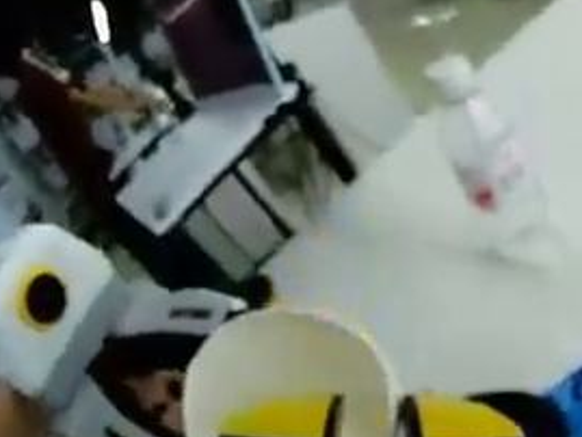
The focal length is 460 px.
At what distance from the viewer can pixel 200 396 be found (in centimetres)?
14.3

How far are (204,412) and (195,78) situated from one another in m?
0.74

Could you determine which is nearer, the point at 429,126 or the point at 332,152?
the point at 429,126

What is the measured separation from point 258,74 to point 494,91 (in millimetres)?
327

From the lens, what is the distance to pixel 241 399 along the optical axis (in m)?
0.14

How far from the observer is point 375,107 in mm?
2073

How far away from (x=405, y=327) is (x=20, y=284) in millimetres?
309

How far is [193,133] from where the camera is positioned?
0.76 m

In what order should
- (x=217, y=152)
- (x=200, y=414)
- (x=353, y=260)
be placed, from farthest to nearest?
(x=217, y=152) → (x=353, y=260) → (x=200, y=414)

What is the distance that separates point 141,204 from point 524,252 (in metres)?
0.51

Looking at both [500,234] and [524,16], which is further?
[524,16]

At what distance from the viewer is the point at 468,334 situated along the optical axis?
0.33m

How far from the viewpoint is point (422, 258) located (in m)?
0.43

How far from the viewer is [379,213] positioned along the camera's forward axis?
21.04 inches

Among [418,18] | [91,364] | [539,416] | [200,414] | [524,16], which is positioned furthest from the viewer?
[418,18]

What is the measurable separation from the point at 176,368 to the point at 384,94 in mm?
2020

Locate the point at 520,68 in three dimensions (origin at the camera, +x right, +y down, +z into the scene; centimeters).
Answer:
(32.9, -21.9, 58.0)

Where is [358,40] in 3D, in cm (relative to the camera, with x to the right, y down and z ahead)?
(28.9, -81.0, 195.2)

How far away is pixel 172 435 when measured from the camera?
166 millimetres

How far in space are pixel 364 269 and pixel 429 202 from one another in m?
0.10

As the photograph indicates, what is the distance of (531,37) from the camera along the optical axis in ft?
2.07

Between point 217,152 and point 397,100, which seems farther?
point 397,100

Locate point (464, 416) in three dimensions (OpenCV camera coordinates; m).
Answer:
(0.039, 0.047, 0.095)
